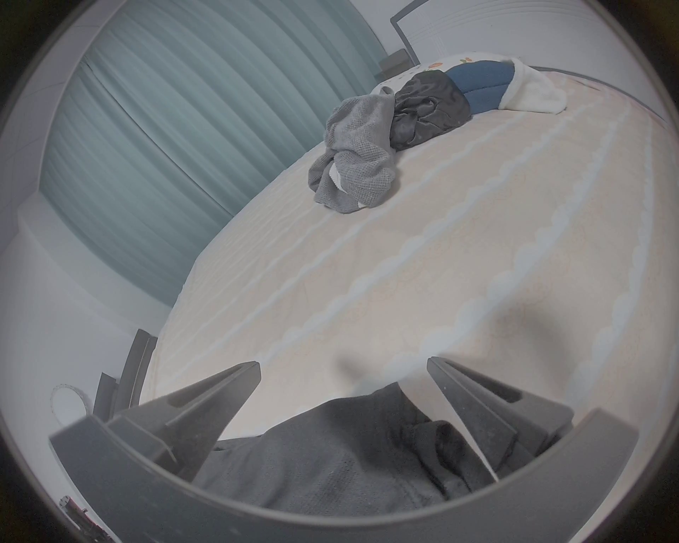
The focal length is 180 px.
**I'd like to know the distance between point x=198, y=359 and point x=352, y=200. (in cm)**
Straight-line distance, point x=198, y=359 to point x=352, y=200: 39.2 cm.

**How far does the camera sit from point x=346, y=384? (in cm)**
The depth of point x=346, y=384 is 11.9 cm.

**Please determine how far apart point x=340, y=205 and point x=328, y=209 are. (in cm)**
A straight line from point x=340, y=205 to point x=328, y=209 would be 4.5 cm long.

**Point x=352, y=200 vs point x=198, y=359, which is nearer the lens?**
In the depth comparison of point x=352, y=200 and point x=198, y=359, the closer one is point x=352, y=200.

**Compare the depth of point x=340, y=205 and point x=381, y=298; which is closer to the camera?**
Comparing how far point x=340, y=205 and point x=381, y=298 are from the camera, the nearer is point x=381, y=298.

